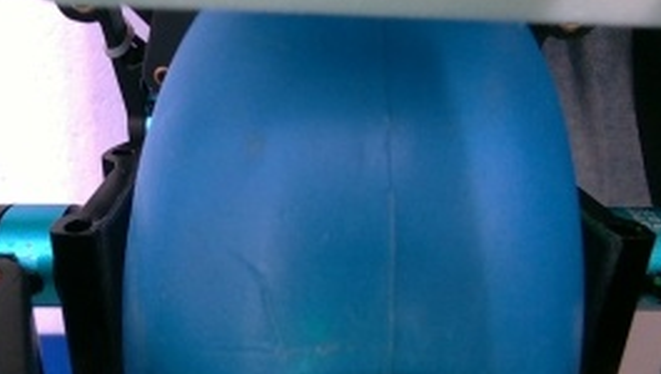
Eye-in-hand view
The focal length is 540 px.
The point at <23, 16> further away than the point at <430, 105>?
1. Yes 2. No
1.
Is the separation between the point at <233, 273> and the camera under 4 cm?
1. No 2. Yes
1.
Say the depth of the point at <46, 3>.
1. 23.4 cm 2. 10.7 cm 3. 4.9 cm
1.
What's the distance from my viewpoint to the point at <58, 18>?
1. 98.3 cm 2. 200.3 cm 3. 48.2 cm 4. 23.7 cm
4.
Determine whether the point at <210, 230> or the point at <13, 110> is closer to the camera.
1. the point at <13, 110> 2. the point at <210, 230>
2.
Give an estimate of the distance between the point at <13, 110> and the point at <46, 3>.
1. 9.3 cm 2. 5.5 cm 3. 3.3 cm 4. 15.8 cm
2.
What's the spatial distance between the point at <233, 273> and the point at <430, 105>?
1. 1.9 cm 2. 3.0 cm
2.
